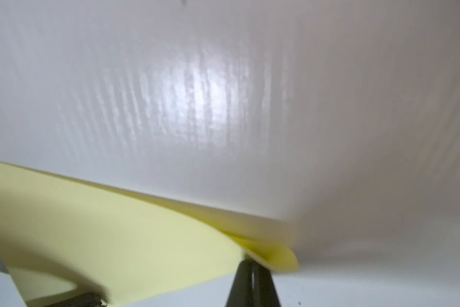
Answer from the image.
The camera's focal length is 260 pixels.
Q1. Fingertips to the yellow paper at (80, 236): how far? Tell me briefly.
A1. 7.4 cm from the fingertips.

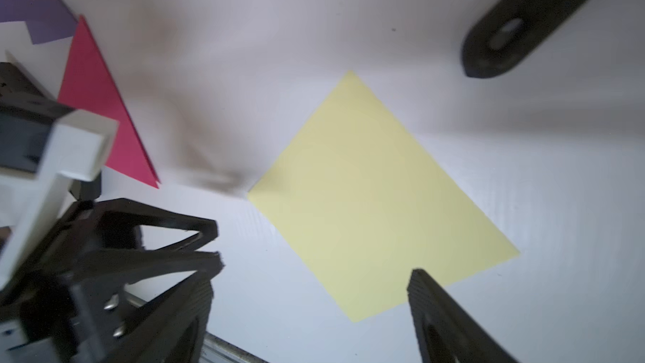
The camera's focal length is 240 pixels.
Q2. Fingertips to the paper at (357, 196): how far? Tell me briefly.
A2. 9.0 cm from the fingertips.

